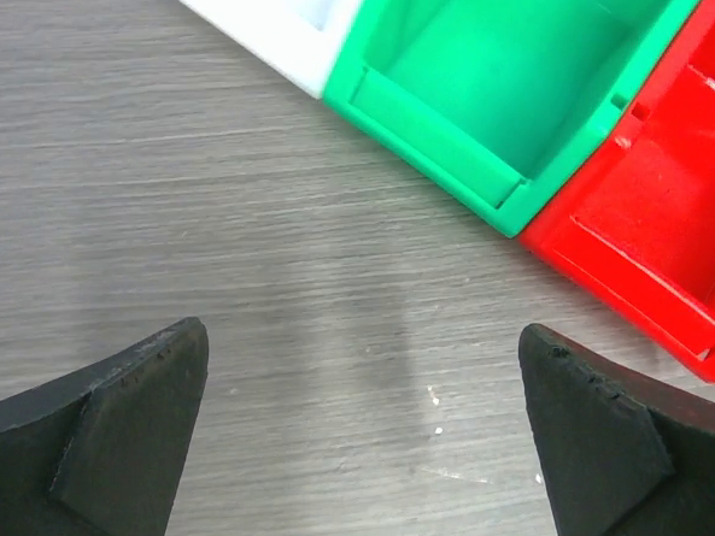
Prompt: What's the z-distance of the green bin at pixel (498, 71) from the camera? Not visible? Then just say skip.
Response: 0.297 metres.

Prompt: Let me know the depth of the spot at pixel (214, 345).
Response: 0.264 metres.

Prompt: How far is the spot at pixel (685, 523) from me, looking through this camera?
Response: 0.070 metres.

